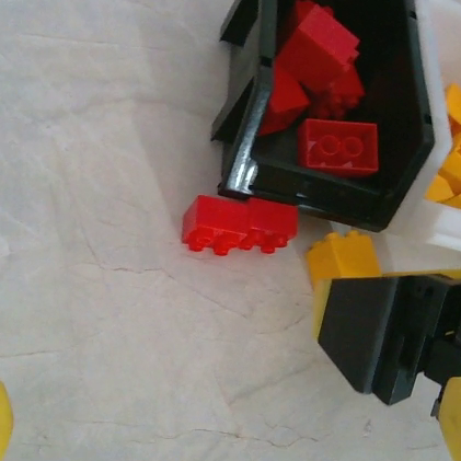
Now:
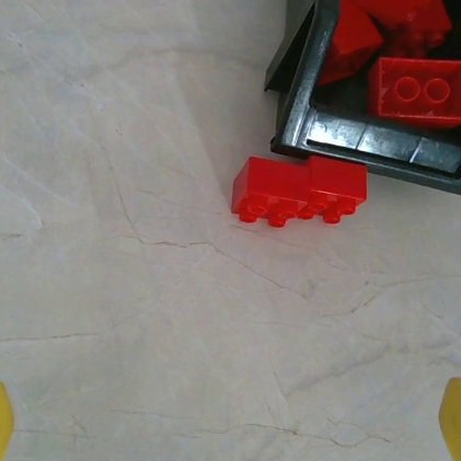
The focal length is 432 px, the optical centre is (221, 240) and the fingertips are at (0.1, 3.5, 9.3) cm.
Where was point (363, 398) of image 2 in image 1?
[295, 404]
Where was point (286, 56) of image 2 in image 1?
[230, 114]
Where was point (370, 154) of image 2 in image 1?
[299, 198]
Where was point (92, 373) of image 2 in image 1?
[55, 387]
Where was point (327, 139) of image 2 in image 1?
[265, 184]
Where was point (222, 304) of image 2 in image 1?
[173, 324]
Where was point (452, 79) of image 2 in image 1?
[364, 138]
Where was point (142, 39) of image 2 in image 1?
[103, 88]
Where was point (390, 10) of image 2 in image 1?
[314, 80]
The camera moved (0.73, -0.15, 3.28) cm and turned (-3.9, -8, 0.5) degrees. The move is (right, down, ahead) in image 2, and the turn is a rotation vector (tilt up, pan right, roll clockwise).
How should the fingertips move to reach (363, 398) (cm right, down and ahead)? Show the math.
Same point in image 1: (295, 404)
Lens distortion: small
Without the rotation = (295, 404) rotated by (3.9, 8, -0.5) degrees = (358, 375)
Disparity in y = 375 - 398 = -23 px
Pixels from centre = 375 - 240 = 135 px
Depth = (focal length * move down - pixels from centre * move ahead) / disparity = (432 * (-0.15) - 135 * 3.28) / (-23) = (-64.8 - 442.8) / (-23) = -507.6 / (-23) = 22.1 cm
Right of the camera = (x - centre x) * depth / focal length = (363 - 221) * 22.1 / 432 = 7.3 cm
Down from the camera = (y - centre y) * depth / focal length = (398 - 240) * 22.1 / 432 = 8.1 cm
Offset = (right, down, depth) - fingertips = (7.3, 8.1, 22.1) - (0.1, 3.5, 9.3) = (7.2, 4.6, 12.8) cm
Would closing now pinch that exact spot? no
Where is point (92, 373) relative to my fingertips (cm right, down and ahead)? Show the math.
Same point in image 1: (55, 387)
Lens distortion: small
Without the rotation = (55, 387) rotated by (3.9, 8, -0.5) degrees = (125, 351)
Disparity in x = 125 - 92 = 33 px
Pixels from centre = 125 - 221 = -96 px
Depth = (focal length * move right - pixels from centre * move ahead) / disparity = (432 * 0.73 - (-96) * 3.28) / 33 = (315.36 - (-314.88)) / 33 = 630.24 / 33 = 19.1 cm
Right of the camera = (x - centre x) * depth / focal length = (92 - 221) * 19.1 / 432 = -5.7 cm
Down from the camera = (y - centre y) * depth / focal length = (373 - 240) * 19.1 / 432 = 5.9 cm
Offset = (right, down, depth) - fingertips = (-5.7, 5.9, 19.1) - (0.1, 3.5, 9.3) = (-5.8, 2.4, 9.8) cm
Would closing now pinch that exact spot? no
